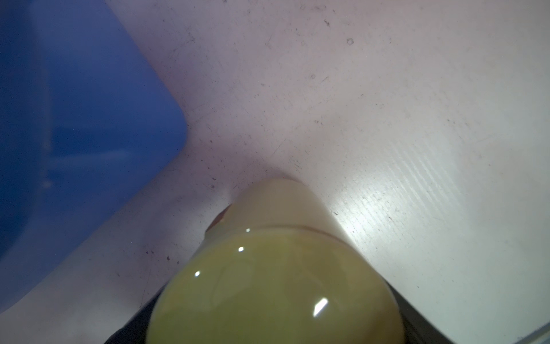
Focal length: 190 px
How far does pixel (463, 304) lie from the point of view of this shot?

15.0 centimeters

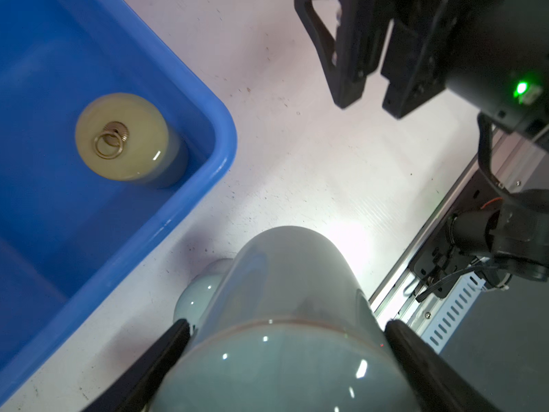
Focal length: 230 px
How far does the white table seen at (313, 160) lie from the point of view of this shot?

33.2 centimeters

